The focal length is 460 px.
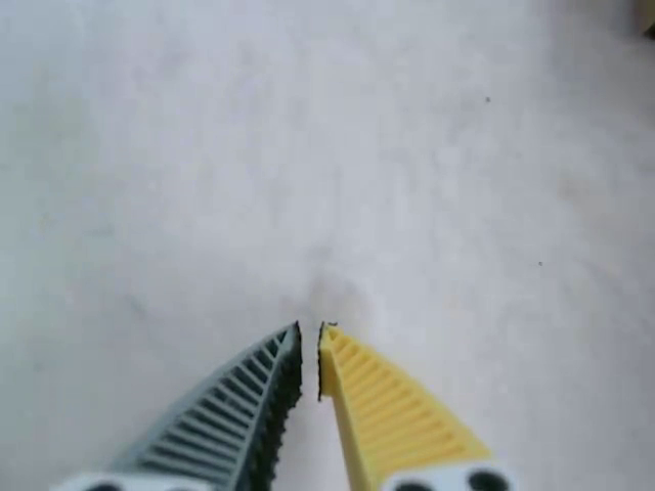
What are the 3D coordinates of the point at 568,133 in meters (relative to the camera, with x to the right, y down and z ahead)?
(0.092, -0.044, 0.177)

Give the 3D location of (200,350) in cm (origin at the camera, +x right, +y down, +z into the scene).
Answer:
(-4.8, 3.9, 17.5)

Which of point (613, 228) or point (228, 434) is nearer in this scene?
point (228, 434)

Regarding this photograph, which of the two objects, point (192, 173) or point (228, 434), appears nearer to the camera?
point (228, 434)

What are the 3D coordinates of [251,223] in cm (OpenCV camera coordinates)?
(-3.0, -0.9, 18.0)

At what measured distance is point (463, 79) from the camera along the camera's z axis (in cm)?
18.7

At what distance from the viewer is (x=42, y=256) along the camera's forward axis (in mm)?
183

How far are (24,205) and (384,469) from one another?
0.174 meters

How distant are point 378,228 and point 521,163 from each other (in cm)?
6.2

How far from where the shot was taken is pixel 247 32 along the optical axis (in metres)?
0.190

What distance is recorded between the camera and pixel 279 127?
0.183 metres

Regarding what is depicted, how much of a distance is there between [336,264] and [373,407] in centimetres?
8.8

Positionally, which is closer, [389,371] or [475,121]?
[389,371]

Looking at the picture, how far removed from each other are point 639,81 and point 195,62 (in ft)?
0.571

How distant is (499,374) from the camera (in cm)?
16.7

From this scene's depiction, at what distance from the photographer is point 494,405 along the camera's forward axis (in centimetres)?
16.4

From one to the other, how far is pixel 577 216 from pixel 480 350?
64 mm

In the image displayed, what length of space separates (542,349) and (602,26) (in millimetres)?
129

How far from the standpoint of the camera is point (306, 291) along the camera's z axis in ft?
0.583

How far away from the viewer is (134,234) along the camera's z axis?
18.3 cm

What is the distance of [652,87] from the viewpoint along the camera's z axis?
177 mm
